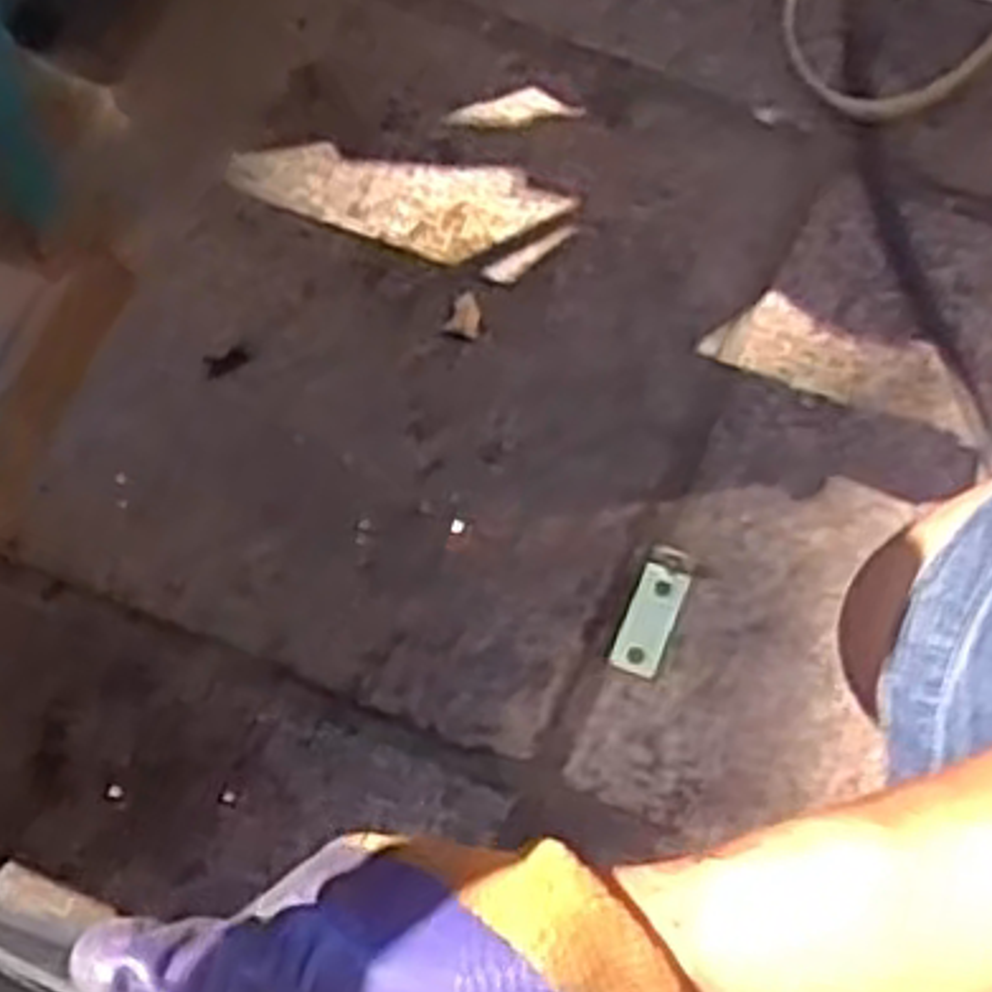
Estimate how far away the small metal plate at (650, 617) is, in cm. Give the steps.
Edge pixels: (674, 555), (627, 675)
Physical span ≈ 6.9 cm
Span in the image = √((674 − 627)² + (675 − 555)²) = 129 px
Focal length ≈ 1590 px
Depth = focal length × physical span ÷ span in the image = 1590 × 6.9 ÷ 129 = 85.0 cm
